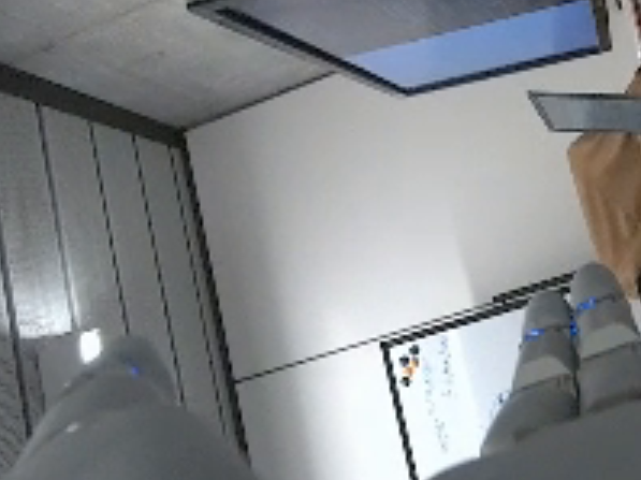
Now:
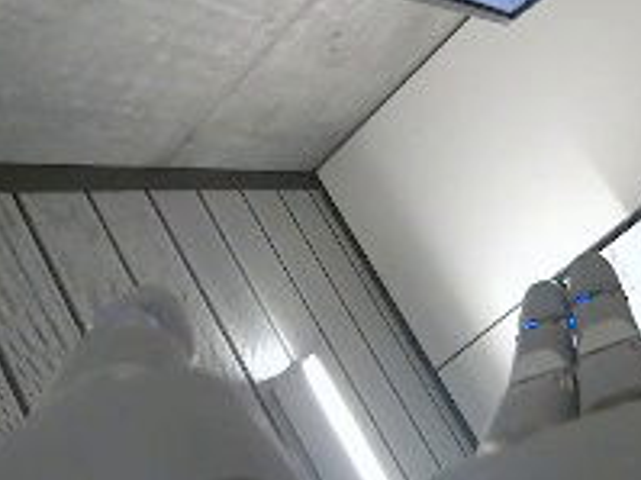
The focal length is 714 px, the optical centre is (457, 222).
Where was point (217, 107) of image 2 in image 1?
[88, 31]
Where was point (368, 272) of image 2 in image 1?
[201, 257]
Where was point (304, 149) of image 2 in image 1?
[177, 106]
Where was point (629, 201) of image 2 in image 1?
[480, 296]
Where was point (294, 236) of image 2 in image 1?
[132, 192]
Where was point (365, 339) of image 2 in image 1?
[169, 329]
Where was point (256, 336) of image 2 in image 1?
[41, 287]
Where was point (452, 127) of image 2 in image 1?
[337, 149]
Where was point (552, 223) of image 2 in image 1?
[402, 283]
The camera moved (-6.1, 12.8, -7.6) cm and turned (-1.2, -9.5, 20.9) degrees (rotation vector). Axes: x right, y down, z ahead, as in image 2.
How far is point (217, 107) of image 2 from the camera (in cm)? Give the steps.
Same point in image 1: (88, 31)
Lens distortion: small, but non-square pixels can throw off triangulation
Estimated depth ≈ 211.9 cm
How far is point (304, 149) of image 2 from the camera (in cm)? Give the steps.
Same point in image 1: (177, 106)
Lens distortion: small, but non-square pixels can throw off triangulation
Estimated depth ≈ 268.8 cm
